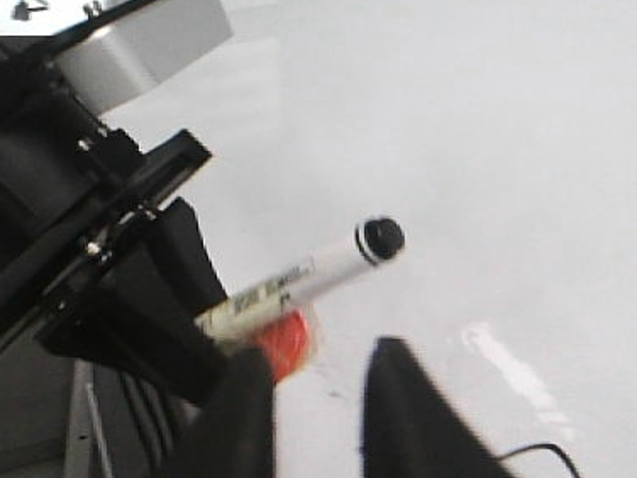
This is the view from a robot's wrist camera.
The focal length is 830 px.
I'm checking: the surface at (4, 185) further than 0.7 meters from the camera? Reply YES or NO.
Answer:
NO
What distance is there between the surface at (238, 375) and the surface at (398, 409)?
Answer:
About 0.021 meters
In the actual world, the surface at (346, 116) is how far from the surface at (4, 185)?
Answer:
About 0.361 meters
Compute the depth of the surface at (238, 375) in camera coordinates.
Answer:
About 0.103 meters
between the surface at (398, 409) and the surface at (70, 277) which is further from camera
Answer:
The surface at (70, 277)
